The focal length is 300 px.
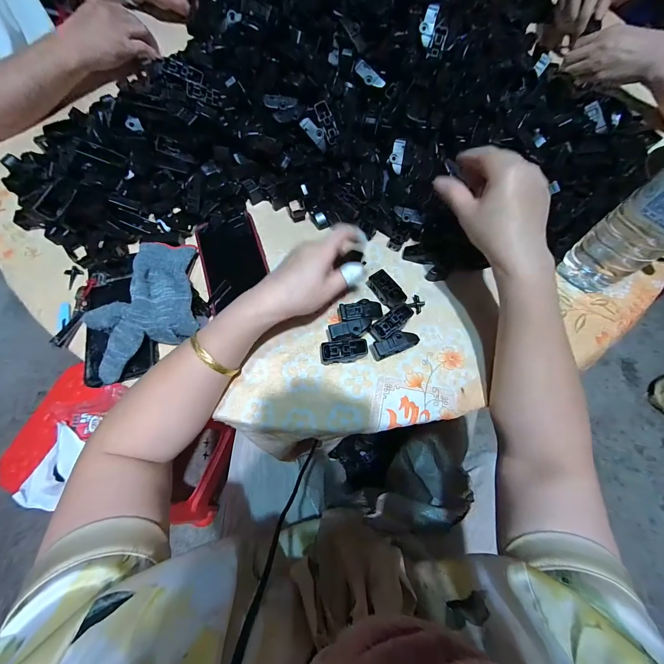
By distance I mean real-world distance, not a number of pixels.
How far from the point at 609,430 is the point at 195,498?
140.5 centimetres

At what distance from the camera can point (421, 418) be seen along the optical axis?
314mm

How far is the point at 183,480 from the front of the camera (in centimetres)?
101.6

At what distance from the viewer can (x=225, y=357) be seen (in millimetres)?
289

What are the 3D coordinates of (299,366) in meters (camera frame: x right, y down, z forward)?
(-0.036, 0.038, 0.337)

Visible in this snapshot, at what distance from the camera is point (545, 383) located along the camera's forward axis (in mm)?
270

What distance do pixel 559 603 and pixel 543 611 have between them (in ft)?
0.039

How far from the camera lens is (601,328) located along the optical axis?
13.77 inches

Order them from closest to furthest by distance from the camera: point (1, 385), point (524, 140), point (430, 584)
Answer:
point (430, 584), point (524, 140), point (1, 385)

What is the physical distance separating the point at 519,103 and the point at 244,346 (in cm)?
46.1

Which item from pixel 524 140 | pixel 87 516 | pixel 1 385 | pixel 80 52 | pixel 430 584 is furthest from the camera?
pixel 1 385

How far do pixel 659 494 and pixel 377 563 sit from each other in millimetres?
1344

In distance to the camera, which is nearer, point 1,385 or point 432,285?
point 432,285

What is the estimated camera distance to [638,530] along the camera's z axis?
941 millimetres

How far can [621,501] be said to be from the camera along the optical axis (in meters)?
1.041

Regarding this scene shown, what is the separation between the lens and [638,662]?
0.170 m

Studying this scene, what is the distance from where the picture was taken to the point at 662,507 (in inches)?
39.79

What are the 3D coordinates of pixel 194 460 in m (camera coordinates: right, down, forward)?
(-0.477, 0.446, 1.048)

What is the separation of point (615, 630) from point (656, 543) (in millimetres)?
1228

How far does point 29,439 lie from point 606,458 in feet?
5.544

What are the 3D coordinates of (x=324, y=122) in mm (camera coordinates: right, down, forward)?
(-10, -264, 382)

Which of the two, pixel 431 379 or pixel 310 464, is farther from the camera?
pixel 310 464
